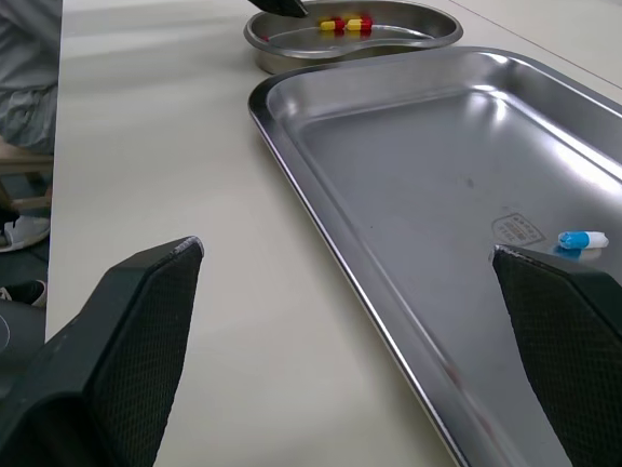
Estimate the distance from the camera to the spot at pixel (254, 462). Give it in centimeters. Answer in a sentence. The camera sees the spot at pixel (254, 462) at a depth of 12.8cm.
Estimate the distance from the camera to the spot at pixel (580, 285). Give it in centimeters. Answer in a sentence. The camera sees the spot at pixel (580, 285) at a depth of 7.0cm.
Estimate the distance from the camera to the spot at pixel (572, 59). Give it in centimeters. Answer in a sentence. The camera sees the spot at pixel (572, 59) at a depth of 35.1cm.
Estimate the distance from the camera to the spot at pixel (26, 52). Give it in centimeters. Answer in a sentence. The camera sees the spot at pixel (26, 52) at a depth of 87.4cm.
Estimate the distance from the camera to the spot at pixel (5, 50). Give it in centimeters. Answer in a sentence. The camera sees the spot at pixel (5, 50) at a depth of 86.8cm.
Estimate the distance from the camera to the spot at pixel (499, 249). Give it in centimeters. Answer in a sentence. The camera sees the spot at pixel (499, 249) at a depth of 9.8cm.
